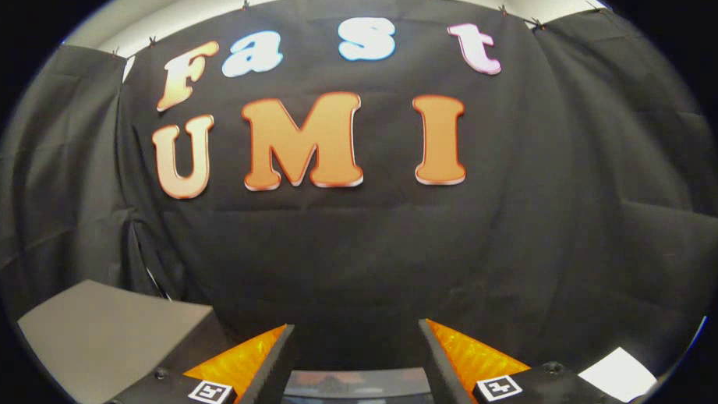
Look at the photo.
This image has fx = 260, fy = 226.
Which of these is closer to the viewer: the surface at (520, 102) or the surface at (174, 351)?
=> Looks like the surface at (174, 351).
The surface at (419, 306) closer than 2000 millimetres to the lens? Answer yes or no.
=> yes
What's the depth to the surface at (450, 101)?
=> Close to 734 millimetres.
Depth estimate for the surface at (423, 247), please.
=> Depth: 778 millimetres.
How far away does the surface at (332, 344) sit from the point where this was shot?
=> 842 millimetres or so.
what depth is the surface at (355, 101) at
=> Roughly 748 millimetres from the viewpoint.
